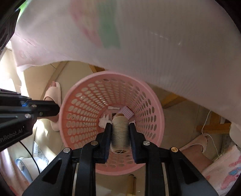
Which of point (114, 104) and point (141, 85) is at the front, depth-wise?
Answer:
point (141, 85)
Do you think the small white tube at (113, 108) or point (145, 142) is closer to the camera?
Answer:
point (145, 142)
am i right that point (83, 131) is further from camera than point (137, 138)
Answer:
Yes.
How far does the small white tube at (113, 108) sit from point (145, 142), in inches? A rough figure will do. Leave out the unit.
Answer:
13
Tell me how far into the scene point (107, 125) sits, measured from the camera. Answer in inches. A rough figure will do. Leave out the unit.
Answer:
5
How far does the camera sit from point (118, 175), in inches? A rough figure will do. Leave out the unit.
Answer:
13
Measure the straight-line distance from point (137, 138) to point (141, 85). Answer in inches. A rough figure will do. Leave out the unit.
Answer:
6
